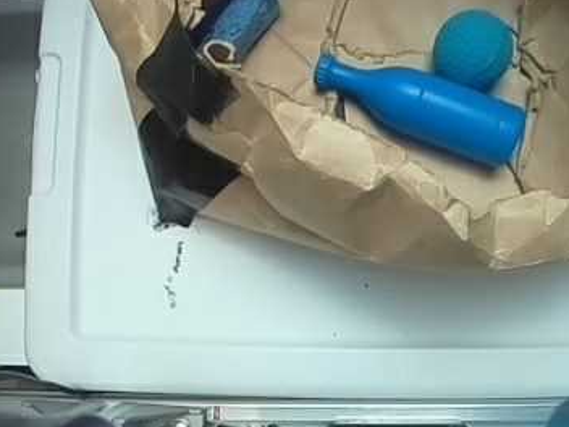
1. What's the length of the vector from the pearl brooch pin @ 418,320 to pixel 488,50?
Not in the image
